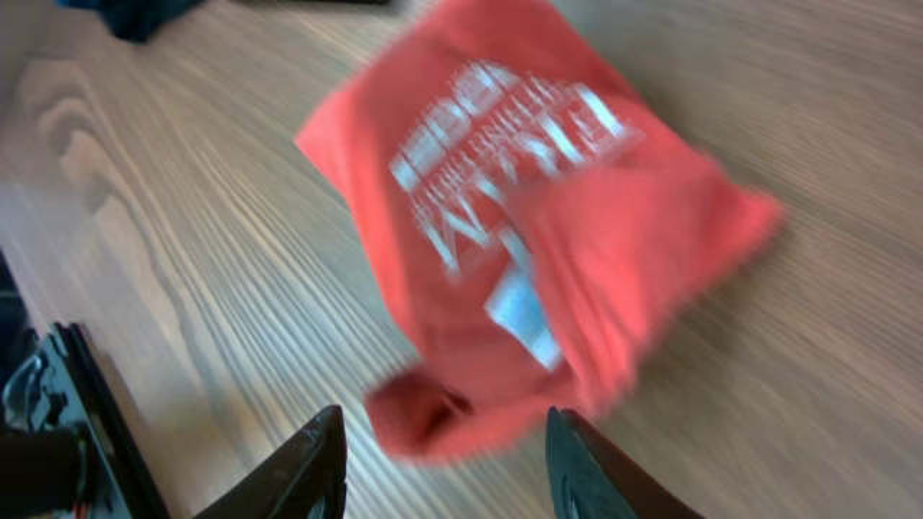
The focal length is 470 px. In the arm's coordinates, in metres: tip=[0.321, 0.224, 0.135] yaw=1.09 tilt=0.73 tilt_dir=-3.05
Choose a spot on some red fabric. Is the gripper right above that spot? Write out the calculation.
Red fabric: pixel (488, 134)
Where the gripper would land: (589, 376)
Error right in the image ≈ -0.030 m
Error up in the image ≈ 0.106 m
Image right, in the arm's axes = (cos(yaw), sin(yaw)) = (cos(1.09), sin(1.09)) = (0.462, 0.887)
Image up, in the arm's axes = (-sin(yaw), cos(yaw)) = (-0.887, 0.462)
Move = error right × image right + error up × image up = -0.030 × (0.462, 0.887) + 0.106 × (-0.887, 0.462) = (-0.108, 0.022) m
Goal = tip + move = (0.321, 0.224) + (-0.108, 0.022) = (0.213, 0.246) m
Distance to move = √((-0.108)² + 0.022²) = 0.110 m
Lined up (within 0.02 m)? 0.110 ≥ 0.02, so no
